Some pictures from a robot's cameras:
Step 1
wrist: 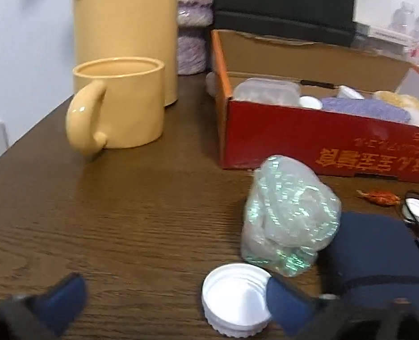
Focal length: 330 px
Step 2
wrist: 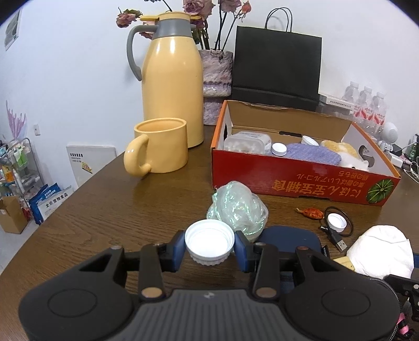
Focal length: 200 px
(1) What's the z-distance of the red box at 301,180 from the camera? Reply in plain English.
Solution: Looking through the camera, the red box at 301,180 is about 25.0 centimeters away.
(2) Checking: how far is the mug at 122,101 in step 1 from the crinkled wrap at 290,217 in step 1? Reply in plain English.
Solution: The 3D distance between the mug at 122,101 in step 1 and the crinkled wrap at 290,217 in step 1 comes to 19.8 centimeters.
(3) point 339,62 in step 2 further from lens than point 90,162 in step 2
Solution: no
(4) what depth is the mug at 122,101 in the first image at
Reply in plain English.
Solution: The scene depth at the mug at 122,101 in the first image is 30.0 centimeters.
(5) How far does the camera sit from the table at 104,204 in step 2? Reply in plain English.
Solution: The table at 104,204 in step 2 is at a depth of 25.5 centimeters.
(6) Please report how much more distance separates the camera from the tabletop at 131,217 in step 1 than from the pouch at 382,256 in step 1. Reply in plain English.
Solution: Relative to the camera, the tabletop at 131,217 in step 1 is deeper than the pouch at 382,256 in step 1 by 6.0 centimeters.
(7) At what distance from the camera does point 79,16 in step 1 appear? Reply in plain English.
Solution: Point 79,16 in step 1 appears at a camera distance of 35.4 centimeters.
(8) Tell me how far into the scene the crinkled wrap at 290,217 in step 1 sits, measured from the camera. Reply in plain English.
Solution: By my estimate, the crinkled wrap at 290,217 in step 1 is 17.3 centimeters from the camera.
